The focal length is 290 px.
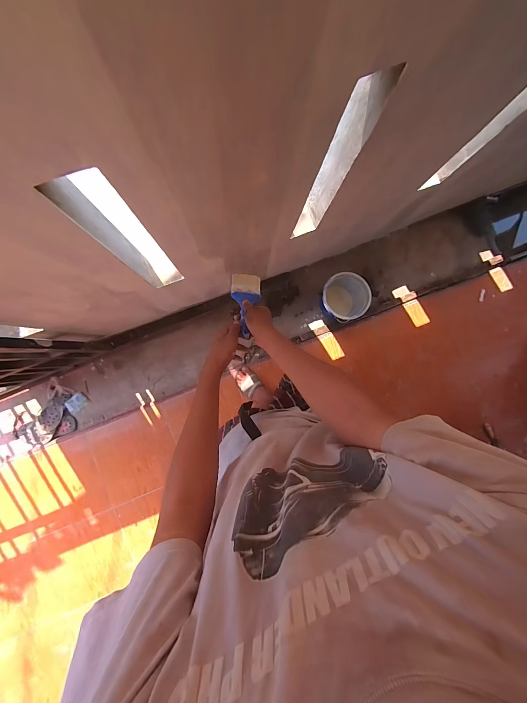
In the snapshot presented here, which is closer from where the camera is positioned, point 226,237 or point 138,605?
point 138,605

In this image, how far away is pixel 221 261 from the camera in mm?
999

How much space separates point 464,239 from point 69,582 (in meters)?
2.903

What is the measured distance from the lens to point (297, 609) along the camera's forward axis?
8.00 inches

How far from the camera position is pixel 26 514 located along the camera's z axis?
151.0 cm

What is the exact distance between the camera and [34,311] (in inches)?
33.12

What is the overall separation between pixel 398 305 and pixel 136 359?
147.2cm

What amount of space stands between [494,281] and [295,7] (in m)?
1.871

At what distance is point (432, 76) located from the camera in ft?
1.737

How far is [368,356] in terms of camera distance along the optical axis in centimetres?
159.2

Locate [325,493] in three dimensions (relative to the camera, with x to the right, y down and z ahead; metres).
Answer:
(0.066, 0.151, 0.308)

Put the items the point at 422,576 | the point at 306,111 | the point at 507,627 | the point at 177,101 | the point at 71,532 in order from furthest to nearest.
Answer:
the point at 71,532
the point at 306,111
the point at 177,101
the point at 422,576
the point at 507,627

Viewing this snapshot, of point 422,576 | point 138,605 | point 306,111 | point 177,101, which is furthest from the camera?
point 306,111

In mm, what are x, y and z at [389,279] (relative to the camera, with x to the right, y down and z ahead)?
(726, -417, 1679)

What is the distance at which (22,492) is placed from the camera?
1.515 m

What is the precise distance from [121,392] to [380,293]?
1.569 m

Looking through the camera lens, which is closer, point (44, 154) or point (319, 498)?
point (319, 498)

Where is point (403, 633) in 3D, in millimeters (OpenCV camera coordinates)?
(82, 165, 169)

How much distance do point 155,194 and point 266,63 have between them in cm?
26.2

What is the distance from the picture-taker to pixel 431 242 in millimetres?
1649

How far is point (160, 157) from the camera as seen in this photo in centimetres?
43.2

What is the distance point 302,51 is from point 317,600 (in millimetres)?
572
